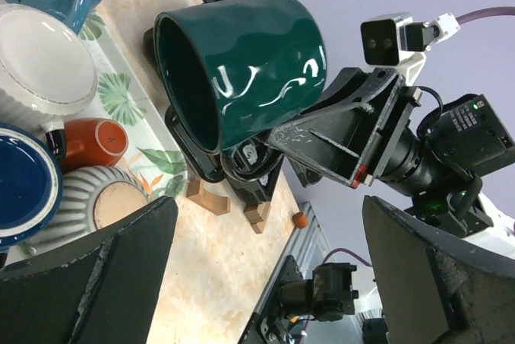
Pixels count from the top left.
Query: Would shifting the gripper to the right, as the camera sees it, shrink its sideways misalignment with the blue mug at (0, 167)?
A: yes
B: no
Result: B
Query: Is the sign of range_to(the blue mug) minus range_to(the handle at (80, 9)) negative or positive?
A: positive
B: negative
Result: B
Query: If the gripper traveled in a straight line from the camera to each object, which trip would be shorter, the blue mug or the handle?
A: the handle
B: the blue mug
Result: B
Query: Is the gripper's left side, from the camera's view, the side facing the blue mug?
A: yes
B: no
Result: A
